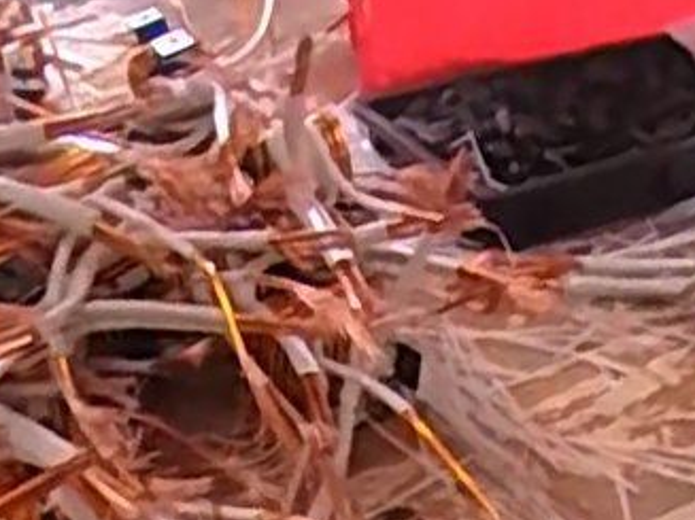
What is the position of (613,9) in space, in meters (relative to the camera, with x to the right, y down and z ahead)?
(0.309, -0.292, 1.550)

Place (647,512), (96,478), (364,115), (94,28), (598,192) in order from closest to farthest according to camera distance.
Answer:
(96,478), (647,512), (598,192), (364,115), (94,28)

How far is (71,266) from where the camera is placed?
872 millimetres

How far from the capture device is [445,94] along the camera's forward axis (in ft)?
4.069

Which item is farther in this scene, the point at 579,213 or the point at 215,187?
the point at 579,213

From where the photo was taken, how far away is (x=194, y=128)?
98.2cm

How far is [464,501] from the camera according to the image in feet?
2.650

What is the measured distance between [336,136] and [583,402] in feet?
0.862

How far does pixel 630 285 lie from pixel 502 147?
0.588 feet

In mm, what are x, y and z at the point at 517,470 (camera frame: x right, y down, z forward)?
(107, 132, 837)

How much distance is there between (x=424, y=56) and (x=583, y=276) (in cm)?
59.0

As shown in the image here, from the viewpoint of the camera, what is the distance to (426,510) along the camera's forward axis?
81.6 cm

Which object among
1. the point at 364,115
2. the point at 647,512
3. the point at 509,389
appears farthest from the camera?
the point at 364,115

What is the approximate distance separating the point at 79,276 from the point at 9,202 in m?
0.082

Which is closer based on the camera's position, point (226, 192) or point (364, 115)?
point (226, 192)

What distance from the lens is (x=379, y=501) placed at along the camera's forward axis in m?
0.832

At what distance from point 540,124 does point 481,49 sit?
36.5 cm

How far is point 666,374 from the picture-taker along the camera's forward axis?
943 mm

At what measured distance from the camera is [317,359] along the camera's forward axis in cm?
83.4

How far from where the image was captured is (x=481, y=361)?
95.2 centimetres

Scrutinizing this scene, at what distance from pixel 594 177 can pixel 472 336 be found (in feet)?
0.613

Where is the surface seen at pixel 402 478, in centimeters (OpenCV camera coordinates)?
(3.5, 13.7, 83.5)

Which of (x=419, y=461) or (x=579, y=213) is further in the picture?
(x=579, y=213)
